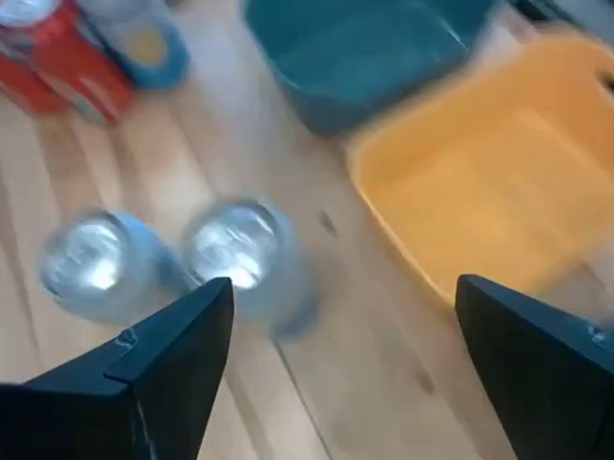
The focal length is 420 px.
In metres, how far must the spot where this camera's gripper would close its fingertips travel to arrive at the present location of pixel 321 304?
0.21

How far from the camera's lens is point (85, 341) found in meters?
0.34

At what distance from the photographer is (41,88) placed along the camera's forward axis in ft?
1.40

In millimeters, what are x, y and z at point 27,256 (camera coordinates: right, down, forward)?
(-255, 24, 381)

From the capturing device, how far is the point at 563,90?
0.32 metres

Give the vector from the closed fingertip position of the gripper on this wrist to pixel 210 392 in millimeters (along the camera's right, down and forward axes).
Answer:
(-34, 17, -20)

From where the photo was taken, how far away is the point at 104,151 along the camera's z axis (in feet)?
1.36

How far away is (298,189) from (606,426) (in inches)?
12.41

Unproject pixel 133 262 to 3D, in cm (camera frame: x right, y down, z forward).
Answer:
(-9.5, 1.8, 23.0)

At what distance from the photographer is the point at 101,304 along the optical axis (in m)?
0.22

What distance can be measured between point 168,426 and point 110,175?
382mm

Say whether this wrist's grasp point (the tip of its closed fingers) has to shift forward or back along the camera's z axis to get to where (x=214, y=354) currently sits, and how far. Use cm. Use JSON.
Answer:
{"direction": "back", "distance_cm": 1.8}

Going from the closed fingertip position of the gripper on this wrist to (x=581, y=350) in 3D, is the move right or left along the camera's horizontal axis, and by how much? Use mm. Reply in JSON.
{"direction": "right", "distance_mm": 30}

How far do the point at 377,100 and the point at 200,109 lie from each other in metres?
0.18

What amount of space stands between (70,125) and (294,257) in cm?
34.6

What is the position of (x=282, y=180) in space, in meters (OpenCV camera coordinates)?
(-0.022, -0.044, 0.370)

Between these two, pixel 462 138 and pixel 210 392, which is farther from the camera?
pixel 462 138

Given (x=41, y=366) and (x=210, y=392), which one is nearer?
(x=210, y=392)

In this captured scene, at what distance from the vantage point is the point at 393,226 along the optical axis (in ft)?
1.10

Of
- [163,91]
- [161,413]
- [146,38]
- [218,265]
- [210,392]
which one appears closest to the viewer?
[161,413]

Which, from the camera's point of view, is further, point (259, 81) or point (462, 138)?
point (259, 81)

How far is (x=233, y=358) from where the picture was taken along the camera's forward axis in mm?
315

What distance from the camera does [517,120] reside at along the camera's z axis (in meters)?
0.35

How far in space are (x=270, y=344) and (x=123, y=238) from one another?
0.14 meters

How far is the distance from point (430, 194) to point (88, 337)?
11.94 inches

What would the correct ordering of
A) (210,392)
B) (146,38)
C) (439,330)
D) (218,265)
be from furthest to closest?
1. (146,38)
2. (439,330)
3. (218,265)
4. (210,392)

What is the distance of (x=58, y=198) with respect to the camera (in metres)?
0.40
